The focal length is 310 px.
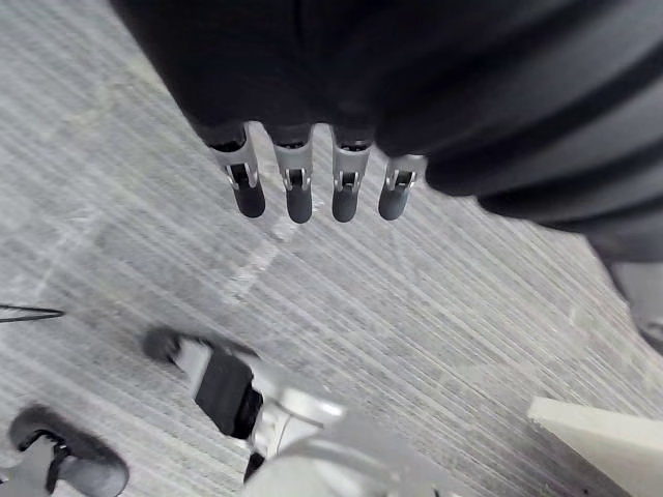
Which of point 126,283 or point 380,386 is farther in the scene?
point 380,386

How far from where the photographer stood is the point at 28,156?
0.49 m

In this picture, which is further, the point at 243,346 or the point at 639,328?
the point at 243,346

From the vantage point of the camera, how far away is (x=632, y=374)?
877 mm

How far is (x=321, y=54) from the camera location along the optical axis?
2.48 inches

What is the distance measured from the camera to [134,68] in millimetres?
560

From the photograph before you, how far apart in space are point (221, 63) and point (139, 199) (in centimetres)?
56.9

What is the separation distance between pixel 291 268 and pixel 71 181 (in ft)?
1.25

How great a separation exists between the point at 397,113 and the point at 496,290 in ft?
2.60

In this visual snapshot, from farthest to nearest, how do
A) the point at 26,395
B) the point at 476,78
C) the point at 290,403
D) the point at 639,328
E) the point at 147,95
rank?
the point at 147,95 → the point at 26,395 → the point at 290,403 → the point at 639,328 → the point at 476,78

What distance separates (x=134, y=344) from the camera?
0.51 metres

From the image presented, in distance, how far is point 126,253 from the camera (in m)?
0.52

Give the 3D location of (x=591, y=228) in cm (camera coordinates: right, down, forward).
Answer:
(6.8, -0.7, 8.5)

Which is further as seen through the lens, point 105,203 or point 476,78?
point 105,203

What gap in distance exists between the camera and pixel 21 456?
0.43m

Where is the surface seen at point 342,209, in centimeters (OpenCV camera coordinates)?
(0.2, -2.4, 16.5)

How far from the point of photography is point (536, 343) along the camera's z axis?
2.557 feet

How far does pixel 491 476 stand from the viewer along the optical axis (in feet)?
2.25

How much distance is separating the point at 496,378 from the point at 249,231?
64.3 centimetres

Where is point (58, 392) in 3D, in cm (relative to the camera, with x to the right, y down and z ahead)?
(-41.9, 20.6, 46.4)

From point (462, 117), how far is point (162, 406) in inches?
23.73

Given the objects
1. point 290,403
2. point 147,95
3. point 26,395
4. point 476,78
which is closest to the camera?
point 476,78
